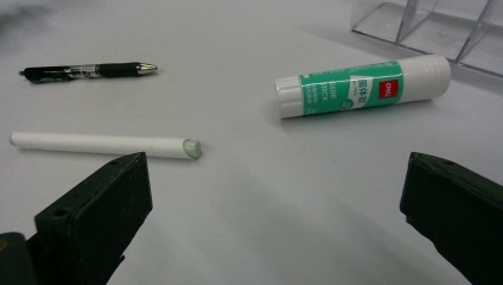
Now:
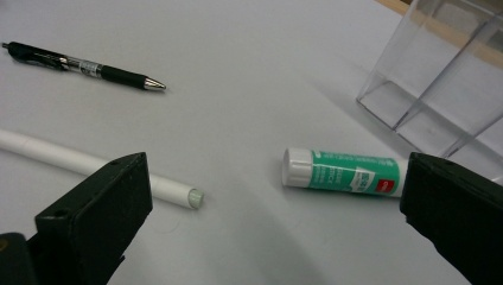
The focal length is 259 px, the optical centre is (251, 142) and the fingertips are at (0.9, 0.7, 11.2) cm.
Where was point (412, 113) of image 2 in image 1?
[412, 22]
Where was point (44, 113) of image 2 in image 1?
[57, 115]
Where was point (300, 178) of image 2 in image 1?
[292, 103]
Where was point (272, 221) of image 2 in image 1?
[273, 154]
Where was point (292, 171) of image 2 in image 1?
[281, 98]
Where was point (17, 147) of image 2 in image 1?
[34, 144]
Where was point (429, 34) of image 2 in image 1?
out of view
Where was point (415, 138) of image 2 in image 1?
[424, 44]
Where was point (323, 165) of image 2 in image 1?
[313, 84]
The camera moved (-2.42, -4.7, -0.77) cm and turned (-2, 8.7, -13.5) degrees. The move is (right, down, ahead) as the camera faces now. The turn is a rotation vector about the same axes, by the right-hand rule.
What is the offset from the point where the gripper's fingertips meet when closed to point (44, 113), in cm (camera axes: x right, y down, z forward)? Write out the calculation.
Match in image 1: (57, 115)
Lens distortion: small
Corrected for the turn = (57, 115) rotated by (2, -8.7, 13.5) degrees = (1, 45)
Parallax in y = 45 - 113 = -68 px
Pixels from centre = 45 - 142 = -97 px
Depth = (focal length * move down - pixels from centre * move ahead) / parallax = (259 * (-4.7) - (-97) * (-0.77)) / (-68) = (-1217.3 - 74.69) / (-68) = -1291.99 / (-68) = 19.0 cm
Right of the camera = (x - centre x) * depth / focal length = (44 - 251) * 19.0 / 259 = -15.2 cm
Down from the camera = (y - centre y) * depth / focal length = (113 - 142) * 19.0 / 259 = -2.1 cm
From the fingertips = (right, down, depth) - fingertips = (-15.2, -2.1, 19.0) - (0.9, 0.7, 11.2) = (-16.1, -2.8, 7.8) cm
If I closed now, would that point be between the fingertips? no
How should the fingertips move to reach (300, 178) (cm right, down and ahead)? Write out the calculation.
Match in image 1: (292, 103)
Lens distortion: small
Corrected for the turn = (292, 103) rotated by (2, -8.7, 13.5) degrees = (262, 100)
Parallax in y = 100 - 178 = -78 px
Pixels from centre = 100 - 142 = -42 px
Depth = (focal length * move down - pixels from centre * move ahead) / parallax = (259 * (-4.7) - (-42) * (-0.77)) / (-78) = (-1217.3 - 32.34) / (-78) = -1249.64 / (-78) = 16.0 cm
Right of the camera = (x - centre x) * depth / focal length = (300 - 251) * 16.0 / 259 = 3.0 cm
Down from the camera = (y - centre y) * depth / focal length = (178 - 142) * 16.0 / 259 = 2.2 cm
From the fingertips = (right, down, depth) - fingertips = (3.0, 2.2, 16.0) - (0.9, 0.7, 11.2) = (2.1, 1.5, 4.8) cm
If I closed now, would that point be between the fingertips? no
